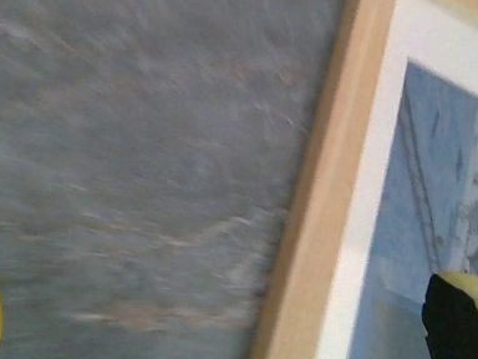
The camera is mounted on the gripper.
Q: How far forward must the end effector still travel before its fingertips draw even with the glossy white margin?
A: Around 21 cm
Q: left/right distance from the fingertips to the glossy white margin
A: 13 cm to the right
